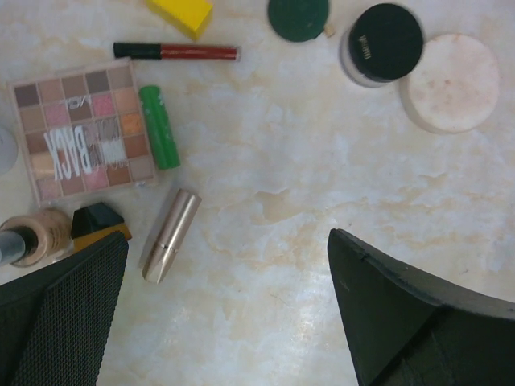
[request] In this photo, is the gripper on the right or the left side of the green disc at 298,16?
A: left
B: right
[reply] A: left
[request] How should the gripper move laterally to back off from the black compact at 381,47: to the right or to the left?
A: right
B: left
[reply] B: left
